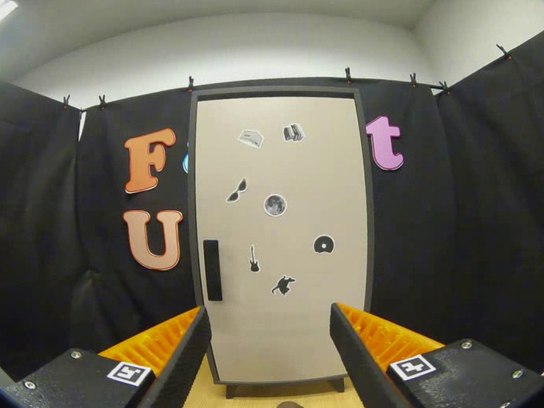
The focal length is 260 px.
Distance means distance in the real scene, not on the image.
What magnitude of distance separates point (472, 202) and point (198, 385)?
4.319 feet

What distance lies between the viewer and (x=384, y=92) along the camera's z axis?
3.401 feet

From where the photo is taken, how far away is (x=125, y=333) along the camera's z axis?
932 mm

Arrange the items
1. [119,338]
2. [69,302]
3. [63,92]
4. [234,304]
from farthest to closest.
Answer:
[63,92], [119,338], [69,302], [234,304]

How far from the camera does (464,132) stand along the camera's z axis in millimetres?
894

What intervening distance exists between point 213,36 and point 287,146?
4.192ft

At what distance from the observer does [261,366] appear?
47.8cm

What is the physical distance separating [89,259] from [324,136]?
1.14 meters

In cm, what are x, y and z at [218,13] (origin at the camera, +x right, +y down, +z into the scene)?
(-34.4, -145.8, 122.4)

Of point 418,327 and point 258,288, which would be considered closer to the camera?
point 258,288

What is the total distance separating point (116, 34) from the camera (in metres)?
1.22

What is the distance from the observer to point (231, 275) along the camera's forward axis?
0.47 m

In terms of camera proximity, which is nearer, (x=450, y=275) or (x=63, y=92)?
(x=450, y=275)

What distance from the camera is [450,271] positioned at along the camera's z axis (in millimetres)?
950

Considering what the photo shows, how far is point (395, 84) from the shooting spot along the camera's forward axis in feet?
3.40

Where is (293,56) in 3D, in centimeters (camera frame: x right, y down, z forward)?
(11.8, -89.6, 115.4)

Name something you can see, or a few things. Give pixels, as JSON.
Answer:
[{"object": "black cloth wall", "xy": [509, 224]}]

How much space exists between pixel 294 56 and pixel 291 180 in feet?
3.58
